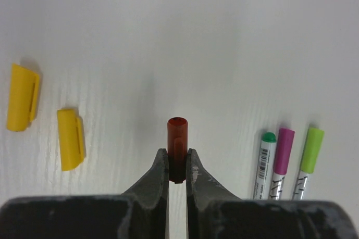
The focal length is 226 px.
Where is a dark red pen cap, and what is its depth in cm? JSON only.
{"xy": [177, 132], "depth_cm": 11.8}
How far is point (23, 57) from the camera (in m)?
0.14
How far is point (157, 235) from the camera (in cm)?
5.6
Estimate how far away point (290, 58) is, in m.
0.19
